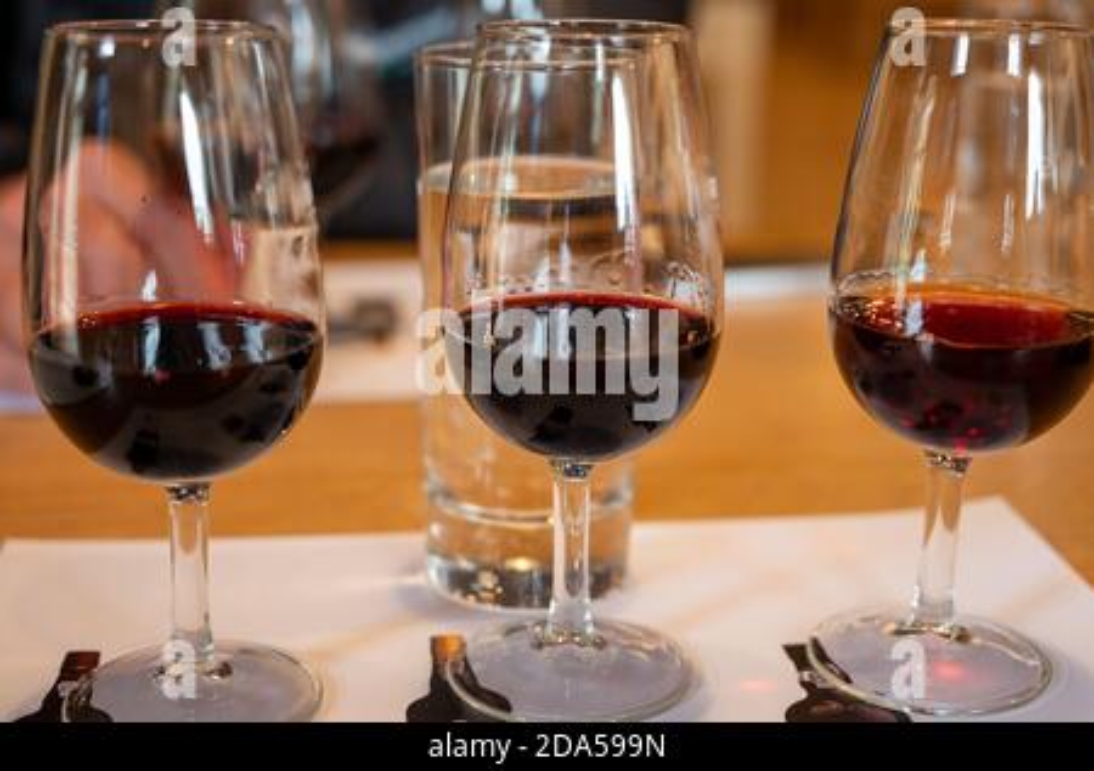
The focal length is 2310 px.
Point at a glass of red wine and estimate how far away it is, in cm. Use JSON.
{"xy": [176, 310], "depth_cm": 51.1}
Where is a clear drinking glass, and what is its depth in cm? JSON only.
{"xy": [579, 314], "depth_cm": 51.9}
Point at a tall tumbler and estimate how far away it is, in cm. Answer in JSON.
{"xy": [460, 446], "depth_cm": 59.8}
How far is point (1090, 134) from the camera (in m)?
0.53
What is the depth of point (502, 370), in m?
0.51
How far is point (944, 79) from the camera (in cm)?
53.0
